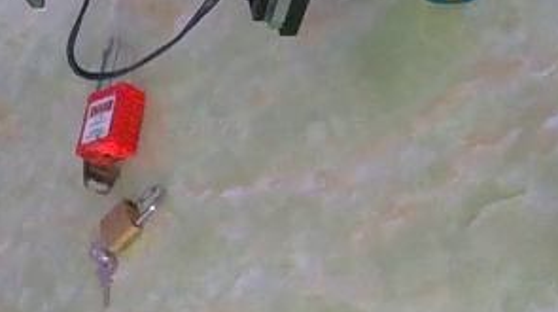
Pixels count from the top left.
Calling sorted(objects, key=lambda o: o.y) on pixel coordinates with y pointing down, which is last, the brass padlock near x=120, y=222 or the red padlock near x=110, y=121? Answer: the brass padlock
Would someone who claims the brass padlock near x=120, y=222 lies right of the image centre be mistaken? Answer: yes
